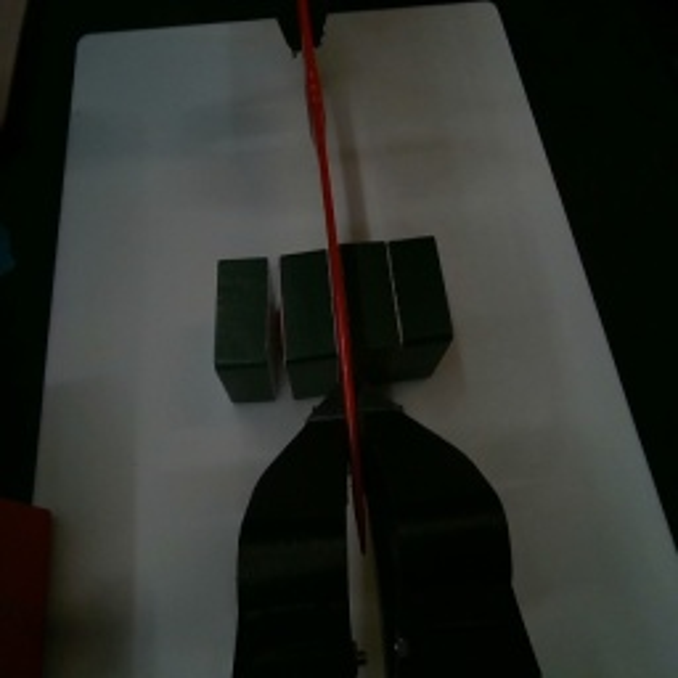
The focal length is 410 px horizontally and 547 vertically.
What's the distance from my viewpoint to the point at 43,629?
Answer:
Approximately 14.9 centimeters.
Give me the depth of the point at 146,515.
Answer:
Approximately 16.4 centimeters.
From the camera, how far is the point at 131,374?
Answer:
Approximately 18.2 centimeters.
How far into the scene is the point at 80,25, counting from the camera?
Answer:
Approximately 25.4 centimeters.
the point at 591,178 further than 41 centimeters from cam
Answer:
No.
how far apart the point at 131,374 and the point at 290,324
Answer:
Approximately 8.5 centimeters.
